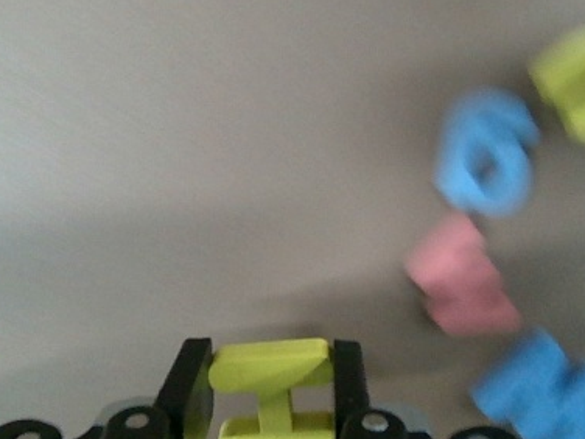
Q: How far back from the lens is the yellow letter at pixel [273, 403] (meters)? Digits only. Answer "none" if you can't see it.
A: 0.151
